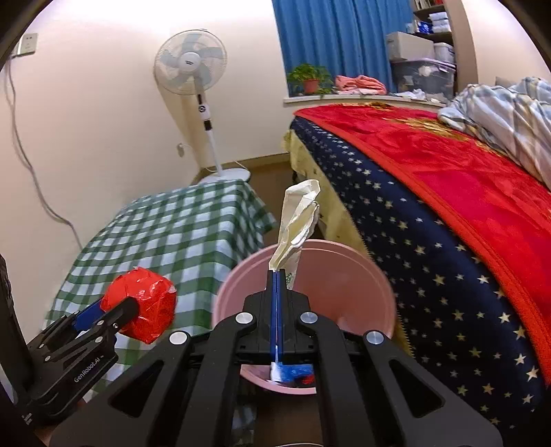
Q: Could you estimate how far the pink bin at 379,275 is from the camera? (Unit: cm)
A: 27.3
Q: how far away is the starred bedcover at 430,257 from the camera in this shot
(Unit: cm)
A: 16.2
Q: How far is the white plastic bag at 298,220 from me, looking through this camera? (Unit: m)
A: 0.140
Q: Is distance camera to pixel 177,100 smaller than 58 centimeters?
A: No
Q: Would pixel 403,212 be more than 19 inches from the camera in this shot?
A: No
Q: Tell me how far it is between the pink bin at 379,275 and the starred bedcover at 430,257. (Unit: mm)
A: 118
